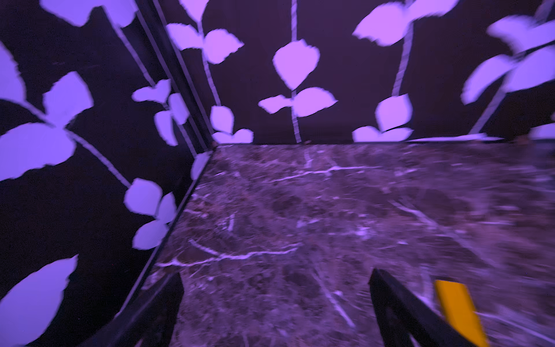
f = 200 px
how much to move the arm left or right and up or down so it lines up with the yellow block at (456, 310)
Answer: 0.242 m right and 0.183 m down.
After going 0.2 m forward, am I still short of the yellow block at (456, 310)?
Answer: No.
